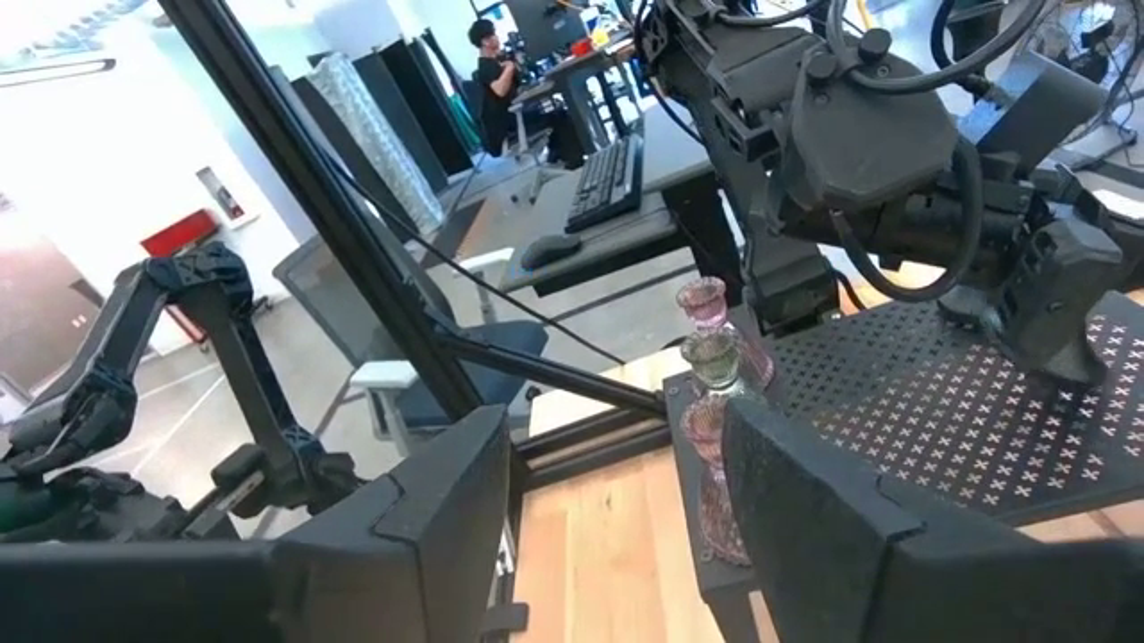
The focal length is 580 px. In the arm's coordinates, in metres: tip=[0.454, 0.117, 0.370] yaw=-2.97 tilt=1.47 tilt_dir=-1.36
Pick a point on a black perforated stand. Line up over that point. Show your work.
Black perforated stand: at (1023, 447)
Spot straight below the gripper: below the picture
Error right in the picture ≈ 0.169 m
Error up in the picture ≈ 0.173 m
Picture right, in the arm's axes = (cos(yaw), sin(yaw)) = (cos(-2.97), sin(-2.97)) = (-0.985, -0.171)
Picture up, in the arm's axes = (-sin(yaw), cos(yaw)) = (0.171, -0.985)
Move = error right × picture right + error up × picture up = 0.169 × (-0.985, -0.171) + 0.173 × (0.171, -0.985) = (-0.137, -0.199) m
Goal = tip + move = (0.454, 0.117) + (-0.137, -0.199) = (0.317, -0.082) m
Distance to move = √((-0.137)² + (-0.199)²) = 0.242 m
Lined up already (within 0.02 m)? 0.242 ≥ 0.02, so no
